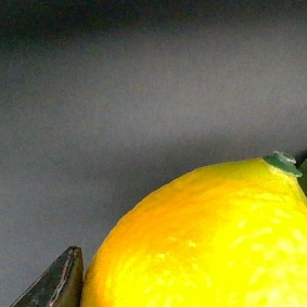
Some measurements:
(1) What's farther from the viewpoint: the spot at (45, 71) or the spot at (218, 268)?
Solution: the spot at (45, 71)
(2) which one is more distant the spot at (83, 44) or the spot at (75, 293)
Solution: the spot at (83, 44)
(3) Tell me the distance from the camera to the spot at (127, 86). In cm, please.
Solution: around 18.4 cm
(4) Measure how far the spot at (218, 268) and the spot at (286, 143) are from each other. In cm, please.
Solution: around 11.6 cm
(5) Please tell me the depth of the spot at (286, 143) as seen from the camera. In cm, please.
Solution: around 18.0 cm
